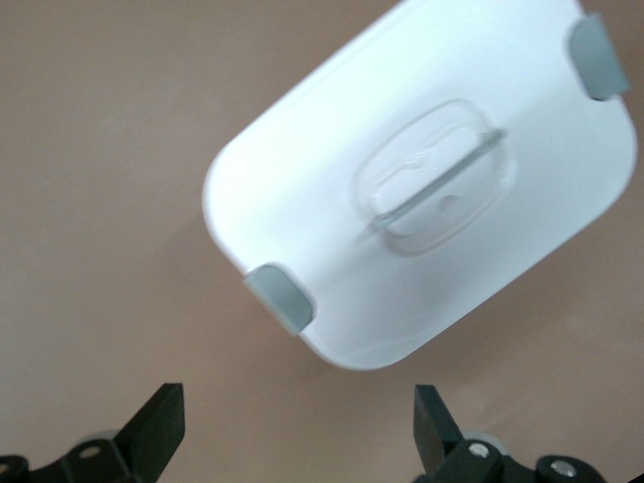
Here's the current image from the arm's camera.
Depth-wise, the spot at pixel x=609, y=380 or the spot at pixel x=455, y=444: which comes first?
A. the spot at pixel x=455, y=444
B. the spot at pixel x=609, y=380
A.
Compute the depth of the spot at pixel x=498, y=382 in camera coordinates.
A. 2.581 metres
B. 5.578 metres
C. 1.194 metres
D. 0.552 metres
D.
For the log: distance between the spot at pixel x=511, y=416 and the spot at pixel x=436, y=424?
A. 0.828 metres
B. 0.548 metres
B.
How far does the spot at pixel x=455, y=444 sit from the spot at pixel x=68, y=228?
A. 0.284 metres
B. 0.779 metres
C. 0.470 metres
C.
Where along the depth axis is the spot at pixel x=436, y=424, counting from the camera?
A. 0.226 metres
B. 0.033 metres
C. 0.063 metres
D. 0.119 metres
D.
